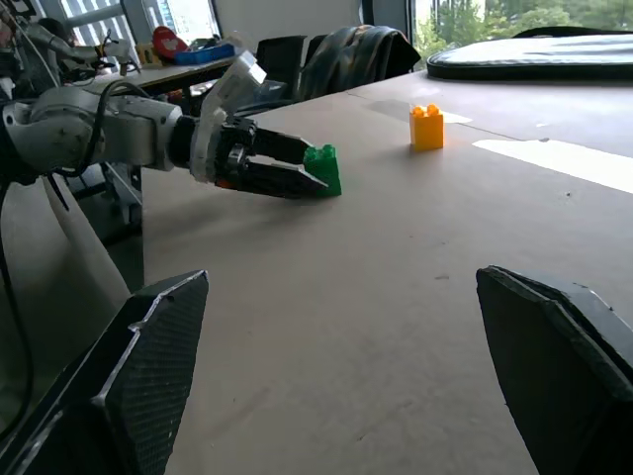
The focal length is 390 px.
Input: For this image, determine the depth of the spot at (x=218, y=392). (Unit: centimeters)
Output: around 20.4 centimeters
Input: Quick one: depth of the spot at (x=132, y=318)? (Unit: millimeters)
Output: around 71 millimeters
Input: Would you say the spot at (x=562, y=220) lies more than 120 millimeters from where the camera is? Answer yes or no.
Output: yes
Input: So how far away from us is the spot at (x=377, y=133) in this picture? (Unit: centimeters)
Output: around 49.9 centimeters
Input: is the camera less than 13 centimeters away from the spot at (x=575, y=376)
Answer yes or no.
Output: yes
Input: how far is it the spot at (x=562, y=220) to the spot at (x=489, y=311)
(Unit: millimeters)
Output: around 227 millimeters
